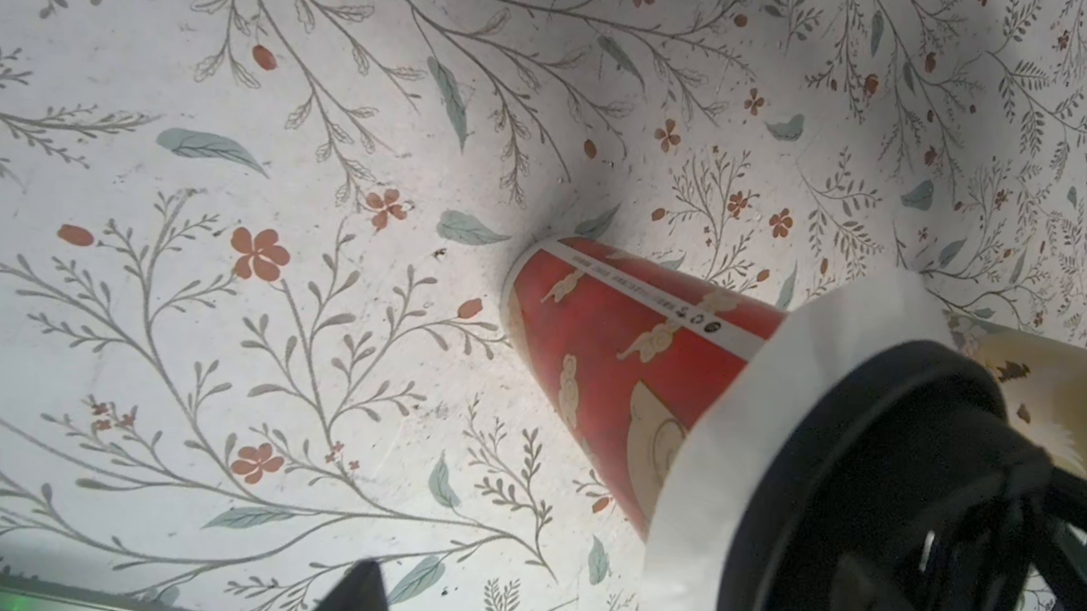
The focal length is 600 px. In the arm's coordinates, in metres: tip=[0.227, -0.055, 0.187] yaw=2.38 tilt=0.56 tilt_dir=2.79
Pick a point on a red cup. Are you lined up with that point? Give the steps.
Red cup: pixel (632, 339)
Spot straight below the gripper: (385, 283)
Offset right in the image ≈ 0.052 m
Offset up in the image ≈ 0.002 m
Image right, in the arm's axes = (cos(yaw), sin(yaw)) = (cos(2.38), sin(2.38)) = (-0.724, 0.690)
Image up, in the arm's axes = (-sin(yaw), cos(yaw)) = (-0.690, -0.724)
Move = offset right × image right + offset up × image up = 0.052 × (-0.724, 0.690) + 0.002 × (-0.690, -0.724) = (-0.039, 0.034) m
Goal = tip + move = (0.227, -0.055) + (-0.039, 0.034) = (0.188, -0.021) m
Distance to move = √((-0.039)² + 0.034²) = 0.052 m
Lined up (within 0.02 m)? 0.052 ≥ 0.02, so no
